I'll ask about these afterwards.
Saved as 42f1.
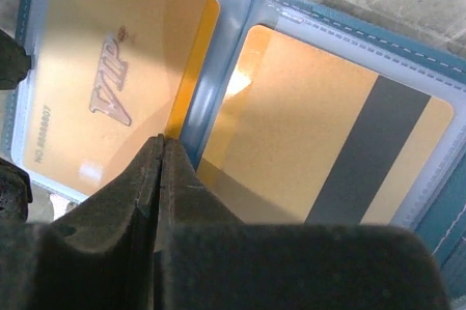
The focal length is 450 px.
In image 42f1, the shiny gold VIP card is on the right.
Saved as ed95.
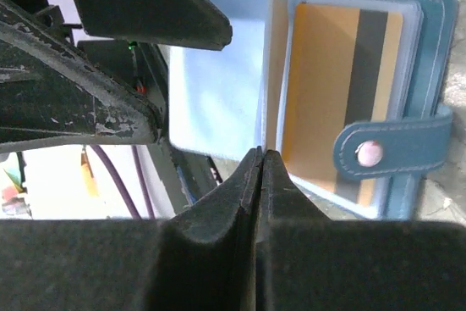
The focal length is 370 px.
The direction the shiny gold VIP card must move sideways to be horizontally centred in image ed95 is left.
